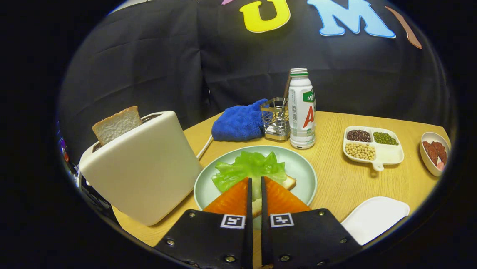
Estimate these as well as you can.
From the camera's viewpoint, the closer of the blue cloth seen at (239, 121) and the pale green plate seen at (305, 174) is the pale green plate.
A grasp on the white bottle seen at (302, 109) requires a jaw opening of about 5.3 cm.
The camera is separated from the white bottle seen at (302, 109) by 24.8 cm.
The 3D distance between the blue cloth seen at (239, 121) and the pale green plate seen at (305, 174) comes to 23.8 cm.
